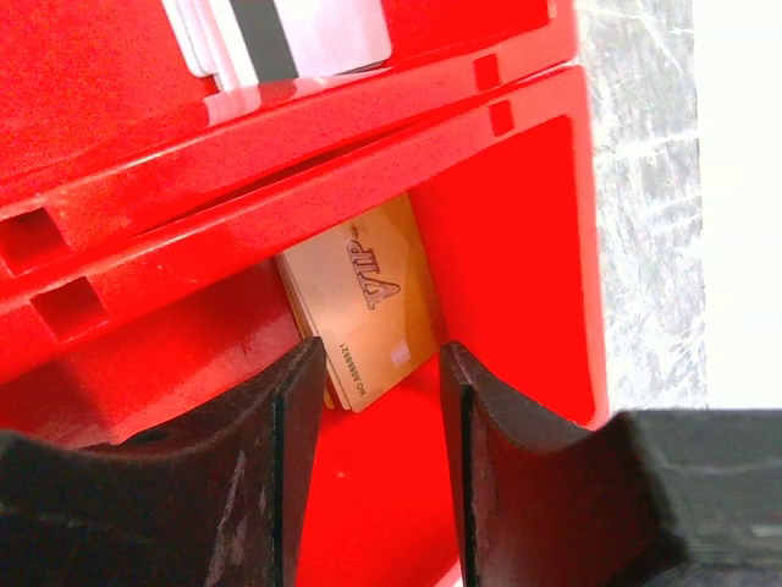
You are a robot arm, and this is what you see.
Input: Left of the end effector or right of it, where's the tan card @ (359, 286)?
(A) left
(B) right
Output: A
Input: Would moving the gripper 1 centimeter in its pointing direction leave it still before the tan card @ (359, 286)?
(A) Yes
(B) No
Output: A
